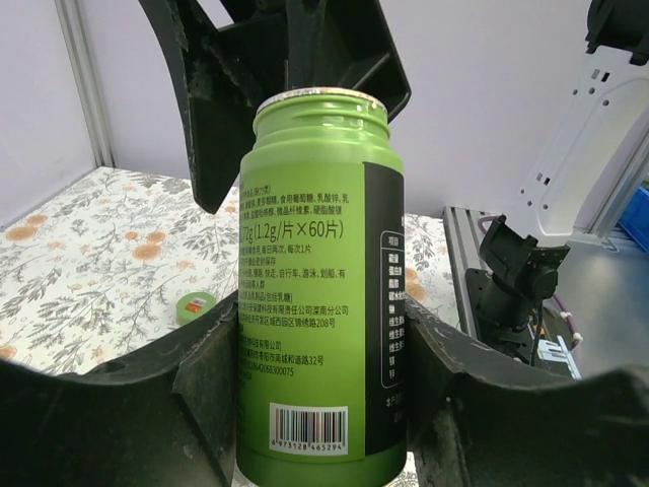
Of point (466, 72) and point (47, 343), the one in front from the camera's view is point (47, 343).
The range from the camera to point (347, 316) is 0.097 m.
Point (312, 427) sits 0.095 m from the camera.
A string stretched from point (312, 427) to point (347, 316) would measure 0.028 m.
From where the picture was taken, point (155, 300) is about 0.520 m away.
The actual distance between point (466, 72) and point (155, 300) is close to 0.614 m.
